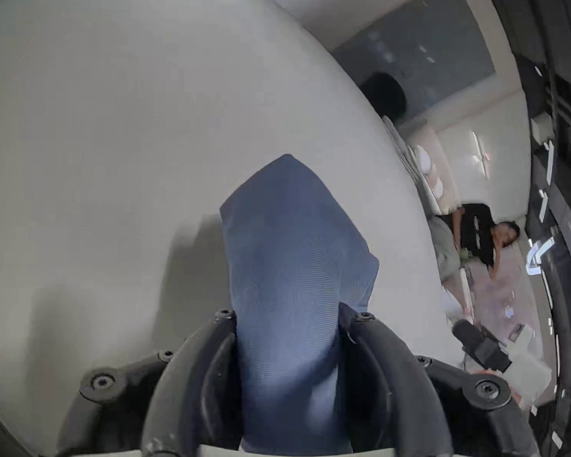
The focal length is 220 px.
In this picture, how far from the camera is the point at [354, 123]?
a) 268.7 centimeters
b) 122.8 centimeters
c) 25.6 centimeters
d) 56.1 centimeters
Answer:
d)
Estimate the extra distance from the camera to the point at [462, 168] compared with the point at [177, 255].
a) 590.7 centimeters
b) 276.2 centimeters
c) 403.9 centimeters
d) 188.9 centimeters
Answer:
b)
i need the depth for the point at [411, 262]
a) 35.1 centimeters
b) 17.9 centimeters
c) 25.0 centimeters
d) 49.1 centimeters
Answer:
d)
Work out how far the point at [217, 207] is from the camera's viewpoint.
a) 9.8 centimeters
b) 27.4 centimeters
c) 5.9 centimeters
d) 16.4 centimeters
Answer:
d)
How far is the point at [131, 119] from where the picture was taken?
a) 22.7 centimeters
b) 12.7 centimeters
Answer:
b)
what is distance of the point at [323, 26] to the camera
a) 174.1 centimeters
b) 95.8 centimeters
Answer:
a)
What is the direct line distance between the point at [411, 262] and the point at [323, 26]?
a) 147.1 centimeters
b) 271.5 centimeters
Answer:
b)
